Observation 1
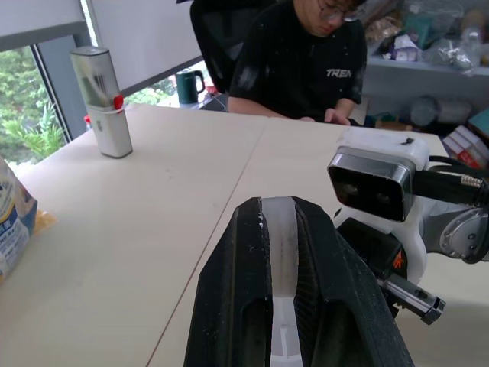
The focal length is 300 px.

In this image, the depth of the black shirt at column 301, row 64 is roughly 0.969 meters.
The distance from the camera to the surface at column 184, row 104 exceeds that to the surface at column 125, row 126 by 1.036 meters.
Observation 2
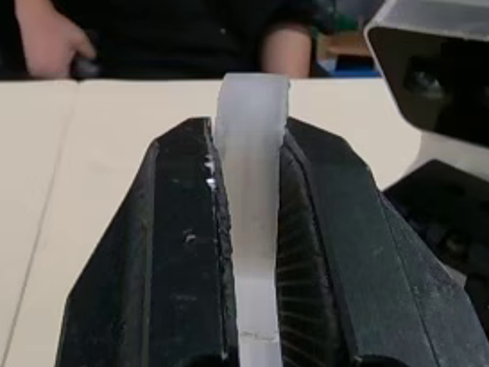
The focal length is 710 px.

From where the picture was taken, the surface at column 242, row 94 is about 0.097 meters away.
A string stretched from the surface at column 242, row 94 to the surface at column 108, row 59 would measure 0.907 meters.
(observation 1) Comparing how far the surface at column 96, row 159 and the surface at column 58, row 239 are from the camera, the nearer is the surface at column 58, row 239.
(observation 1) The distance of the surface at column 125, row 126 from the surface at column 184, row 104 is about 1.088 meters.
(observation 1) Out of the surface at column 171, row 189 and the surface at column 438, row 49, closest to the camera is the surface at column 171, row 189.
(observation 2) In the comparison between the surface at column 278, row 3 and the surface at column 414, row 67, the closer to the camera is the surface at column 414, row 67.
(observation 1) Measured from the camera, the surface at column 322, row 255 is 0.069 meters away.
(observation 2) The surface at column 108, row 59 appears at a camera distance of 0.969 meters.
